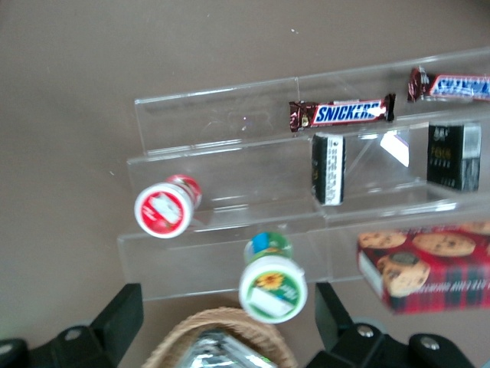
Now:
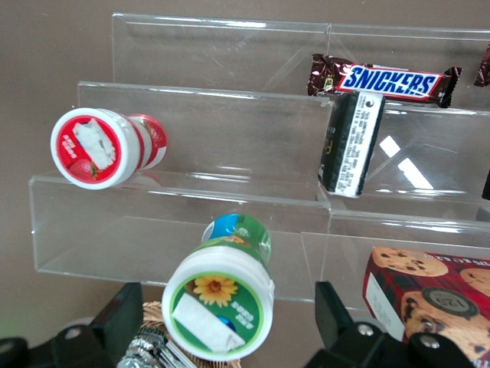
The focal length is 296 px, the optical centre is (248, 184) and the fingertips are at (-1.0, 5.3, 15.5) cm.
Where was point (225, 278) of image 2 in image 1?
[274, 273]
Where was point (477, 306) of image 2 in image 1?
[419, 257]
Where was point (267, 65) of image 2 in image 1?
[257, 115]
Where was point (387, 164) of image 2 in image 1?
[359, 170]
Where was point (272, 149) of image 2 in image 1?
[275, 180]
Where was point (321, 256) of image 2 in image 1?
[325, 248]
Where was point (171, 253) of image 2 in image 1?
[225, 267]
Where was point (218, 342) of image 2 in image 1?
[278, 310]
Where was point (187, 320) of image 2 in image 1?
[257, 302]
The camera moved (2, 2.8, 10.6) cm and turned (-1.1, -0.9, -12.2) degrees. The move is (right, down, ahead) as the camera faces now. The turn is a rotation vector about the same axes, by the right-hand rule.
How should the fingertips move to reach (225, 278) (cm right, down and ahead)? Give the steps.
Same point in image 1: (274, 273)
Lens distortion: small
With the camera's turn undone = (274, 273) rotated by (1.1, 0.9, 12.2) degrees = (260, 271)
Disparity in x = 260 - 225 = 35 px
Pixels from centre = 260 - 248 = 12 px
Depth = (focal length * move right - pixels from centre * move ahead) / disparity = (296 * 2 - 12 * 10.6) / 35 = (592 - 127.2) / 35 = 464.8 / 35 = 13.3 cm
Right of the camera = (x - centre x) * depth / focal length = (225 - 248) * 13.3 / 296 = -1.0 cm
Down from the camera = (y - centre y) * depth / focal length = (278 - 184) * 13.3 / 296 = 4.2 cm
From the fingertips = (right, down, depth) - fingertips = (-1.0, 4.2, 13.3) - (-1.0, 5.3, 15.5) = (0.0, -1.1, -2.2) cm
Would closing now pinch that exact spot? maybe
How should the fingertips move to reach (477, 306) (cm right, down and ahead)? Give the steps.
Same point in image 1: (419, 257)
Lens distortion: small
With the camera's turn undone = (419, 257) rotated by (1.1, 0.9, 12.2) degrees = (405, 287)
Disparity in x = 405 - 477 = -72 px
Pixels from centre = 405 - 248 = 157 px
Depth = (focal length * move right - pixels from centre * move ahead) / disparity = (296 * 2 - 157 * 10.6) / (-72) = (592 - 1664.2) / (-72) = -1072.2 / (-72) = 14.9 cm
Right of the camera: about 11.7 cm
Down from the camera: about 6.2 cm
From the fingertips = (right, down, depth) - fingertips = (11.7, 6.2, 14.9) - (-1.0, 5.3, 15.5) = (12.7, 0.9, -0.6) cm
Would closing now pinch that exact spot? no
